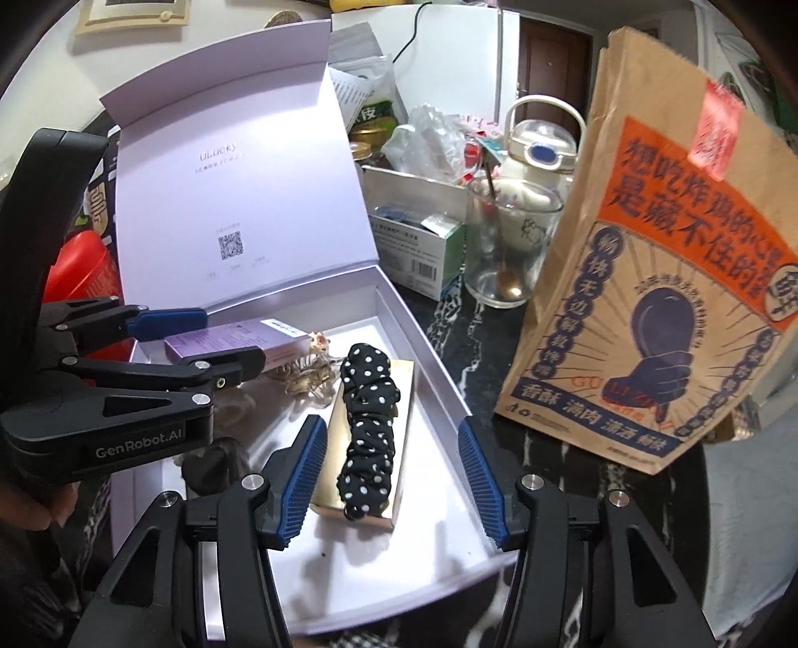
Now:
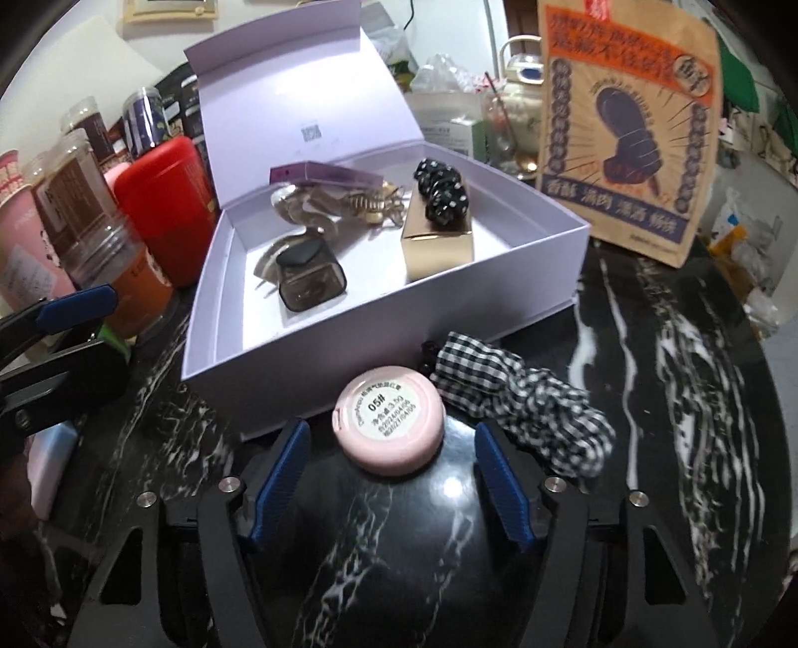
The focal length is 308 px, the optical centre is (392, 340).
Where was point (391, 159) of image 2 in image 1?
[331, 288]
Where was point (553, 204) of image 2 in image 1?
hidden
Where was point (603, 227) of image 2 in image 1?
[579, 436]
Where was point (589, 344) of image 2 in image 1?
[501, 606]
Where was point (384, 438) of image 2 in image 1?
out of view
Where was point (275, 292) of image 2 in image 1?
hidden
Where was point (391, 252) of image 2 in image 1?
hidden
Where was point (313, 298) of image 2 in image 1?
hidden
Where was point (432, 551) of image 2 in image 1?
out of view
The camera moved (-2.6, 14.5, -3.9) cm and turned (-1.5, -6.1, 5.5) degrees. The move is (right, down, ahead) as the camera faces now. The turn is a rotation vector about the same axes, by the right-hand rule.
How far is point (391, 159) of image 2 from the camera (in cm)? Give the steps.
Same point in image 1: (331, 288)
Lens distortion: too large to triangulate
Estimated depth ≈ 28.1 cm
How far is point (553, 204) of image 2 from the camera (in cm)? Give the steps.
Same point in image 1: hidden, so can't triangulate
Estimated depth ≈ 15.6 cm
